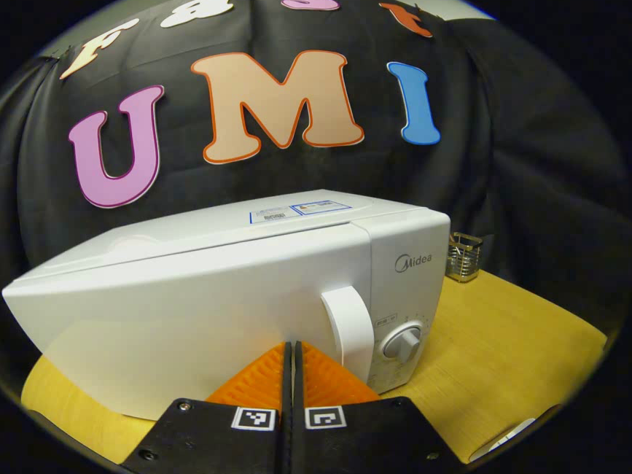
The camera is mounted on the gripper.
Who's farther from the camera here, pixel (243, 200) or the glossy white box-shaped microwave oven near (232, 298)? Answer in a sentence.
Pixel (243, 200) is the farther one.
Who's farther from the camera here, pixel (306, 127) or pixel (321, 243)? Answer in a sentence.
Pixel (306, 127) is the farther one.
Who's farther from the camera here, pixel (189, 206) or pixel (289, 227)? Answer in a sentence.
Pixel (189, 206) is the farther one.
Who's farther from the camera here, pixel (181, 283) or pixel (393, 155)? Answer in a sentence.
Pixel (393, 155) is the farther one.
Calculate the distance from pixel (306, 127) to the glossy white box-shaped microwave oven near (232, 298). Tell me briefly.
Straight line: 17.4 inches.
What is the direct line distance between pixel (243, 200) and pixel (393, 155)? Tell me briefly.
About 14.5 inches, straight-line.
